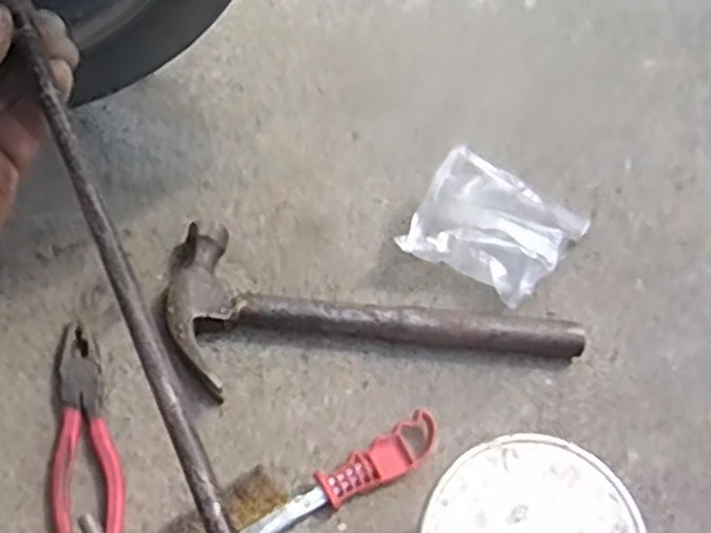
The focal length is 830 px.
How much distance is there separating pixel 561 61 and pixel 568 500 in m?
0.475

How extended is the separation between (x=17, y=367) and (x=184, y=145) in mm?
233

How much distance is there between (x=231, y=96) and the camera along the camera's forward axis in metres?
0.753

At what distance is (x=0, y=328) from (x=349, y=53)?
39.8cm

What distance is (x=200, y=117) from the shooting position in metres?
0.740

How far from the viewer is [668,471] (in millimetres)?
601

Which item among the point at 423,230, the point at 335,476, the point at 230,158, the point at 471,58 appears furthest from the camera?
the point at 471,58

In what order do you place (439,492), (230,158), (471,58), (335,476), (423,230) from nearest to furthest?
(439,492)
(335,476)
(423,230)
(230,158)
(471,58)

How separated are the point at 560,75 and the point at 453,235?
0.769 feet

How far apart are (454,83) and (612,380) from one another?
1.030 ft

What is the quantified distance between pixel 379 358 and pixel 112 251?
1.132 feet

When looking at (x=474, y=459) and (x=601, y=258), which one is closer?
(x=474, y=459)

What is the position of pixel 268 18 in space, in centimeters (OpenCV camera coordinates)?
(-8.5, -24.2, 80.4)

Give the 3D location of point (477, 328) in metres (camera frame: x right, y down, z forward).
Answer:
(0.092, 0.046, 0.622)

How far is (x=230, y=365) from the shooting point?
0.631m

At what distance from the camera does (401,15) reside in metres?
0.817

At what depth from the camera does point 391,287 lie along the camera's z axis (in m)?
0.665

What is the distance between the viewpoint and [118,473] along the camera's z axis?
1.867 feet

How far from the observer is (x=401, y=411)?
61.4 cm

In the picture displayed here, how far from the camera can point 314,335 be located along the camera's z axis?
0.643 meters

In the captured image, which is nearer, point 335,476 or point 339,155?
point 335,476

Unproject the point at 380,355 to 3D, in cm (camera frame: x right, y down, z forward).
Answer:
(1.9, 6.9, 63.8)

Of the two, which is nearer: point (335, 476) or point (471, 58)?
point (335, 476)
